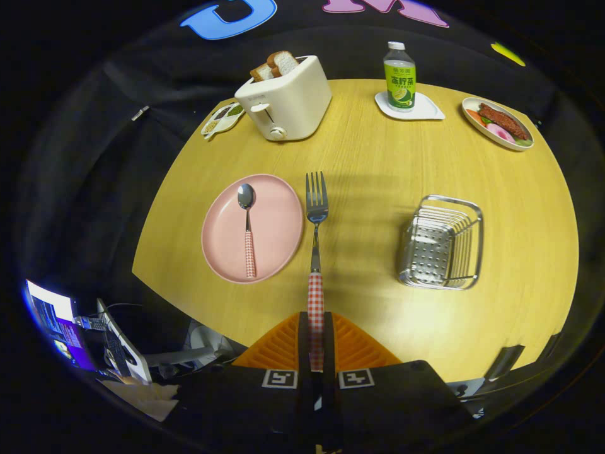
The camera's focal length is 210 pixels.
The pink plate near (275, 214) and the fork near (316, 208) are 15.9 cm apart.
The camera depth at the pink plate near (275, 214) is 35.5 cm.
From the lens, pixel (397, 193) is about 30.0 cm away.
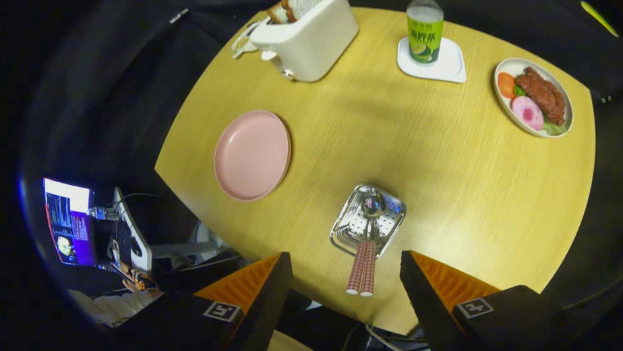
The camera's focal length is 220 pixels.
Pixel (176, 212) and the pale wooden table near (423, 150) are 162.5 cm apart.
The camera depth at the pale wooden table near (423, 150) is 33.8 cm.
From the lens, pixel (222, 151) is about 49.9 cm away.
